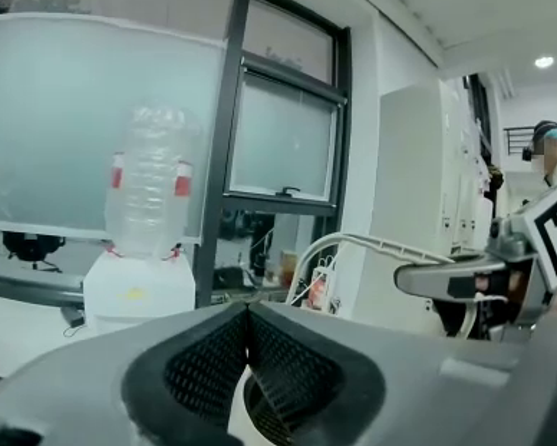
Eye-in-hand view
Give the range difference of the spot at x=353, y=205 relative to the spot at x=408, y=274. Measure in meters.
1.30 m
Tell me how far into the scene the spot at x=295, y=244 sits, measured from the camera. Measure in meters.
1.80 m
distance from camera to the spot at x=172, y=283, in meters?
0.54 m
